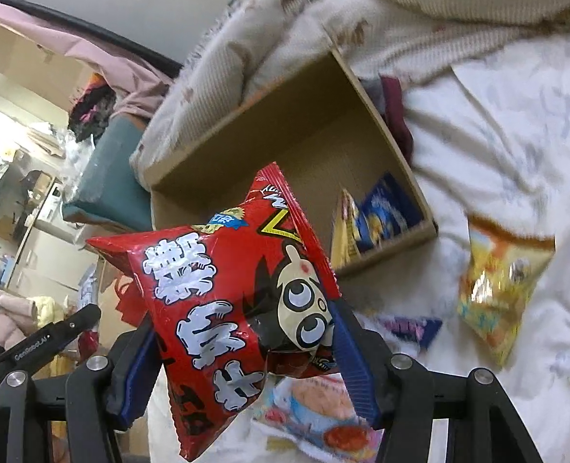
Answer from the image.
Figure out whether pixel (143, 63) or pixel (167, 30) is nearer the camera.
pixel (143, 63)

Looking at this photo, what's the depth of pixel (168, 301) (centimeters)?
9.0

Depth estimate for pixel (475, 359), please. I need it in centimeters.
18.4

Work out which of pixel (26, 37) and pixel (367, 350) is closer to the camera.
pixel (367, 350)

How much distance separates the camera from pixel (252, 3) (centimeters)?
46.3

